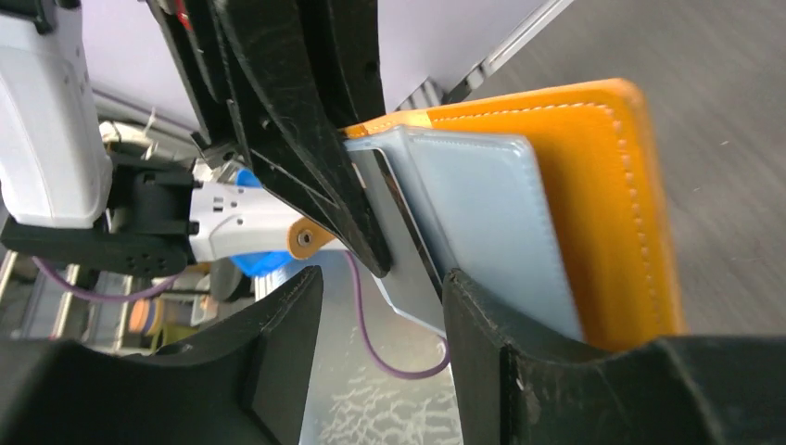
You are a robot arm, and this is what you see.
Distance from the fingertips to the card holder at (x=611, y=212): 0.082m.
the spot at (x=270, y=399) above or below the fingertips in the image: Below.
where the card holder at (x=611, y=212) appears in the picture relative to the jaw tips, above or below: Above.
